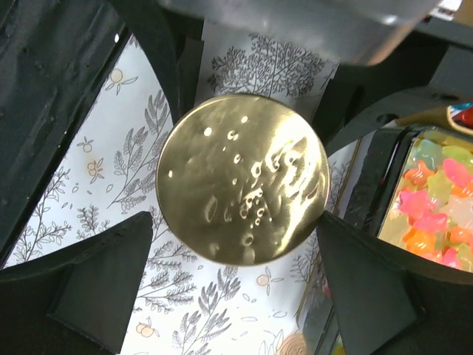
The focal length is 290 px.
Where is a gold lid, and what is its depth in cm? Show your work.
Pixel: (244, 179)
Endpoints: (157, 180), (329, 180)
Apparent size = 329 - 157 = 172 px
Actual size ≈ 8.1 cm
Distance = focal length × actual size / apparent size = 290 × 8.1 / 172 = 13.7 cm
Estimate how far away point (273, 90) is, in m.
0.195
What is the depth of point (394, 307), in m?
0.075
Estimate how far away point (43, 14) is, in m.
0.179
